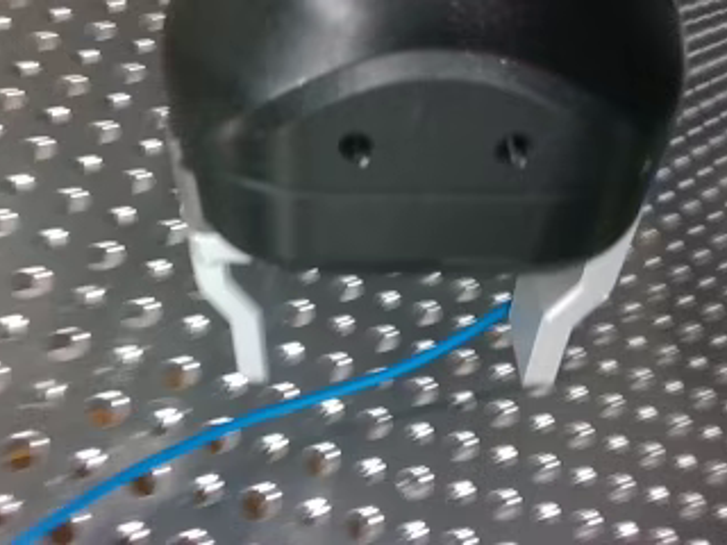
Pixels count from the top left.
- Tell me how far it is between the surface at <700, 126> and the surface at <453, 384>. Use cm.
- 21.7 centimeters
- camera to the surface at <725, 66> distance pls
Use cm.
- 38.2 centimeters
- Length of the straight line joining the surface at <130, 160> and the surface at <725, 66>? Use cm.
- 32.7 centimeters
